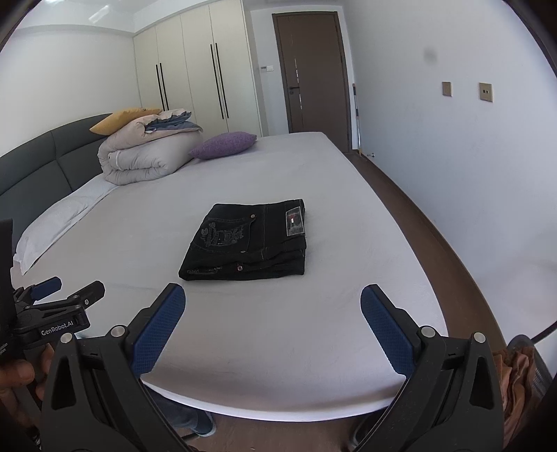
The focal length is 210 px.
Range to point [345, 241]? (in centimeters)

Measured from the camera, point [345, 241] is 46.0 cm away.

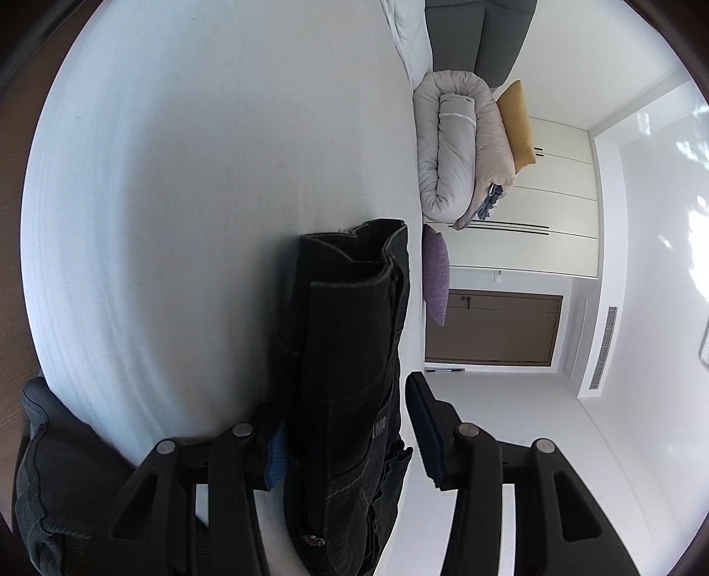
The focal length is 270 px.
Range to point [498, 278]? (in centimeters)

Measured from the camera, point [498, 278] is 287.8 cm away.

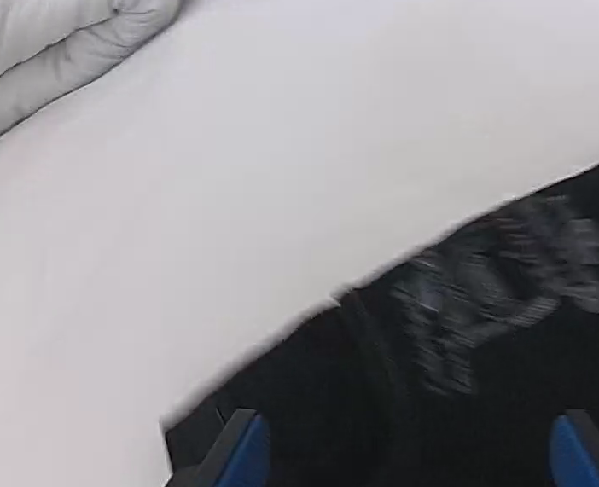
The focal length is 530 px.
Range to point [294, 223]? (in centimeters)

Measured from the camera, point [294, 223] is 35.0 cm away.

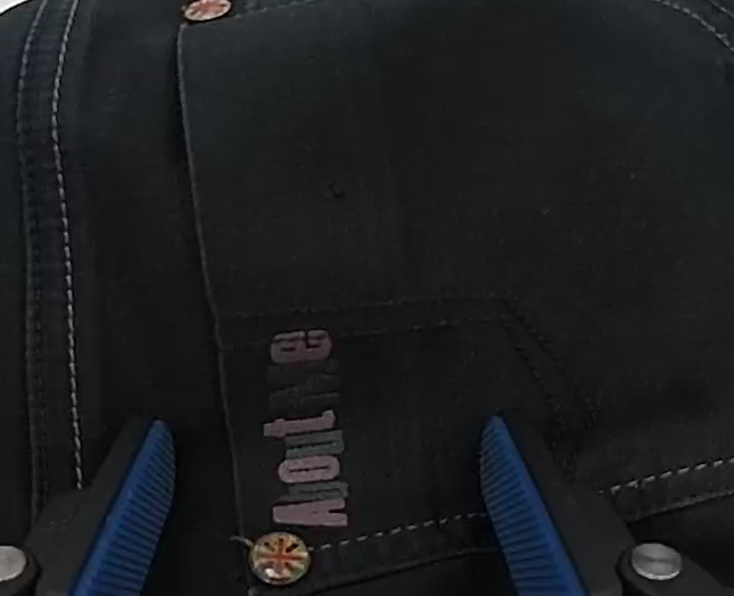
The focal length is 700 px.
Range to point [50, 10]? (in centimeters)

Measured from the camera, point [50, 10] is 15.2 cm away.

